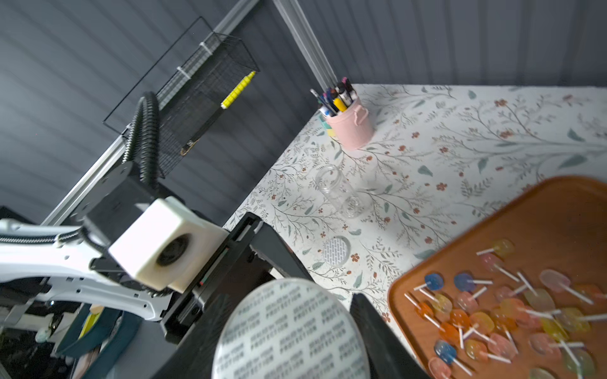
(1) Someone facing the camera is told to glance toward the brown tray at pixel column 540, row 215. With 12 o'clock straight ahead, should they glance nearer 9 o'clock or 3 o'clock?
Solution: 9 o'clock
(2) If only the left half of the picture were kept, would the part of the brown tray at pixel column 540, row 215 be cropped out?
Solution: Yes
